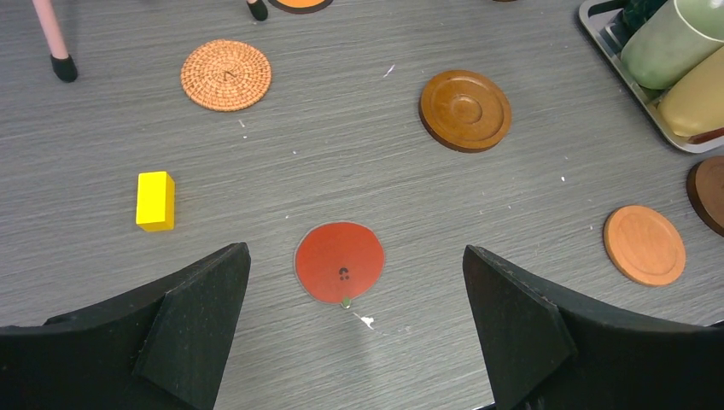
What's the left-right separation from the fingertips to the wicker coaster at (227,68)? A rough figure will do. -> Left 0.15 m
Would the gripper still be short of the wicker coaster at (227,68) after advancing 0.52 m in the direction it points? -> No
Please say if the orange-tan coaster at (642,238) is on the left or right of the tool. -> Right
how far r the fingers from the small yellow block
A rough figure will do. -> 0.27 m
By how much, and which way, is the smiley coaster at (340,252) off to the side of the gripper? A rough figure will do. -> Left 0.02 m
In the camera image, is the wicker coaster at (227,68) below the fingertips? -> No
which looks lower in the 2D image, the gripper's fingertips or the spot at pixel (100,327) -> The spot at pixel (100,327)
